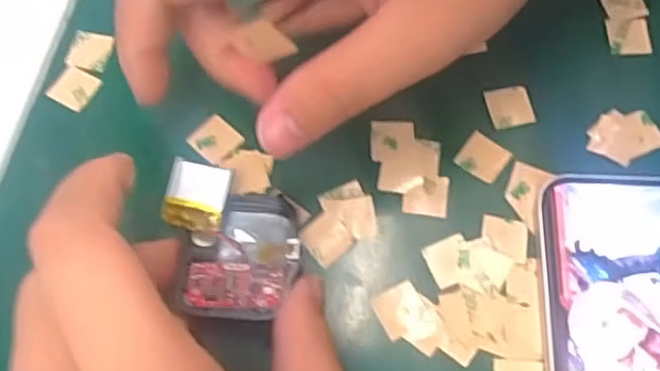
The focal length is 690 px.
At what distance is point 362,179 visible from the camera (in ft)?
0.793

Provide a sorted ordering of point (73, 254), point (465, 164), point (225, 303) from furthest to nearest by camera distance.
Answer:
point (465, 164) → point (225, 303) → point (73, 254)

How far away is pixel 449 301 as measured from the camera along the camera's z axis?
0.223 m

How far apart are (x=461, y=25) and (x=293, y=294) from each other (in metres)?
0.094

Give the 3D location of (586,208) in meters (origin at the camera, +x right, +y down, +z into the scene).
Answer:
(0.085, 0.008, 0.228)

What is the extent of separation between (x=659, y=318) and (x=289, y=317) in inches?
4.53

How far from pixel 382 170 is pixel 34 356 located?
0.128 m

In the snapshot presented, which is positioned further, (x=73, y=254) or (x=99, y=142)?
(x=99, y=142)

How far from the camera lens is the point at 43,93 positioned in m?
0.255

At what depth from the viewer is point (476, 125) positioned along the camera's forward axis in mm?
248

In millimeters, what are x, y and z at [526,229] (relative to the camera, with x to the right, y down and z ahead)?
(67, 15, 233)

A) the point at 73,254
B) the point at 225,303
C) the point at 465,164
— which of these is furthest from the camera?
the point at 465,164

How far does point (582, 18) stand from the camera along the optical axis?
0.871 feet

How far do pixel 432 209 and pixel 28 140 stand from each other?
0.147 m

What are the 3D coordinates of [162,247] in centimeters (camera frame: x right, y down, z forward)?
(-5.3, 2.0, 21.8)

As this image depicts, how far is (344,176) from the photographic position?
242 millimetres

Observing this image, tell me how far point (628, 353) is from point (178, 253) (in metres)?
0.143

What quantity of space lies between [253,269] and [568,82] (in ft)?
0.442

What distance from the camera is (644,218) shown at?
227 mm

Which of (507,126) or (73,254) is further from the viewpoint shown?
(507,126)

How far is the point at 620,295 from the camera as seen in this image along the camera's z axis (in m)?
0.217

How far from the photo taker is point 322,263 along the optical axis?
230 mm

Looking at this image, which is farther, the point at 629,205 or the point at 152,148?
the point at 152,148
